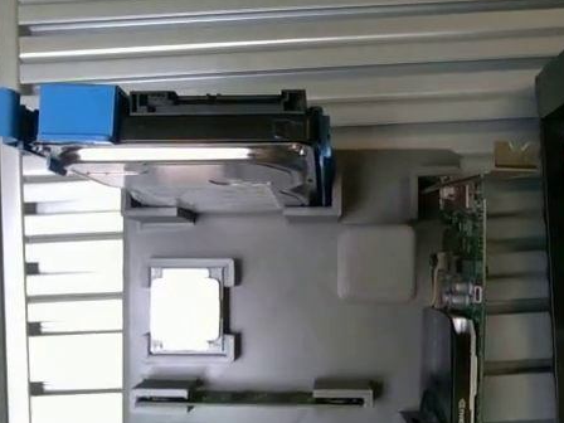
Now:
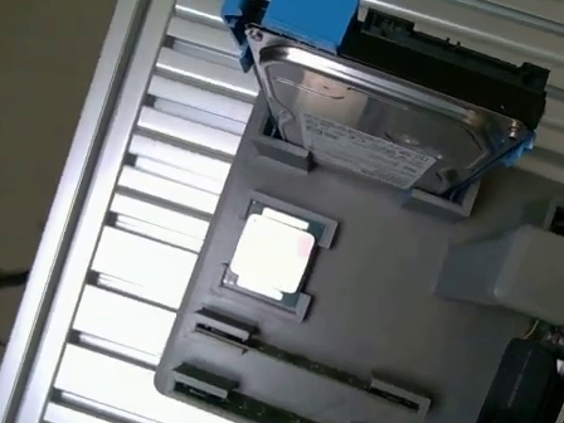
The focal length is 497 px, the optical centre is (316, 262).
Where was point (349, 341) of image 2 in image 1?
[285, 362]
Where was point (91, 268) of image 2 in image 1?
[31, 381]
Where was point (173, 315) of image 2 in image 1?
[119, 395]
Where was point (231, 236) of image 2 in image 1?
[142, 306]
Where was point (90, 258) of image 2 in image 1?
[26, 371]
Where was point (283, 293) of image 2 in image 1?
[208, 342]
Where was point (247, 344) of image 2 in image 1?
[190, 400]
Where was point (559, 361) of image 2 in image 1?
[457, 320]
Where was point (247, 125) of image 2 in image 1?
[121, 201]
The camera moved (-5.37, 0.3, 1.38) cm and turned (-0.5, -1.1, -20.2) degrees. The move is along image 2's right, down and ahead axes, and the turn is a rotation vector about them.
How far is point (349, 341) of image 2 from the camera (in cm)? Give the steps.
Match in image 1: (285, 362)
Lens distortion: small
Corrected for the turn = (285, 362) rotated by (0.5, 1.1, 20.2) degrees = (263, 342)
Disparity in x = 263 - 349 = -86 px
Pixels from centre = 263 - 316 = -53 px
Depth = (focal length * move right - pixels from centre * move ahead) / disparity = (497 * (-5.37) - (-53) * 1.38) / (-86) = (-2668.89 - (-73.14)) / (-86) = -2595.75 / (-86) = 30.2 cm
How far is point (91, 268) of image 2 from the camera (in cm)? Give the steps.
Match in image 1: (31, 381)
Lens distortion: small
Corrected for the turn = (31, 381) rotated by (0.5, 1.1, 20.2) degrees = (21, 273)
Disparity in x = 21 - 91 = -70 px
Pixels from centre = 21 - 316 = -295 px
Depth = (focal length * move right - pixels from centre * move ahead) / disparity = (497 * (-5.37) - (-295) * 1.38) / (-70) = (-2668.89 - (-407.1)) / (-70) = -2261.79 / (-70) = 32.3 cm
